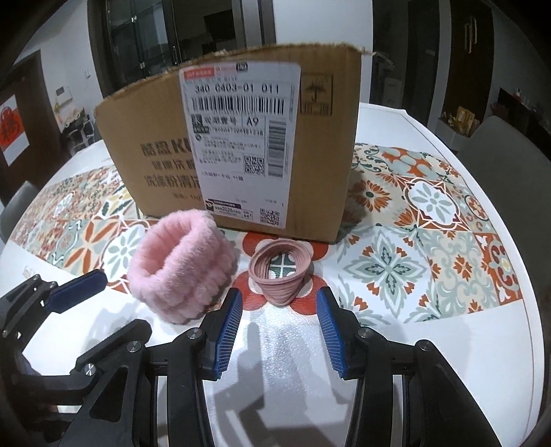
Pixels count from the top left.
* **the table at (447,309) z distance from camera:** 13 cm.
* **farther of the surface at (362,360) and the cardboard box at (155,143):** The cardboard box at (155,143).
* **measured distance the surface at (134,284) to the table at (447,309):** 24 cm.
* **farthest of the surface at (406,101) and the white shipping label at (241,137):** The surface at (406,101).
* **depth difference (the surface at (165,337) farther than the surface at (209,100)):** 3 cm.
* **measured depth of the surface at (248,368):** 12 cm.
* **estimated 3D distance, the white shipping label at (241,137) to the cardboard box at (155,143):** 8 cm.
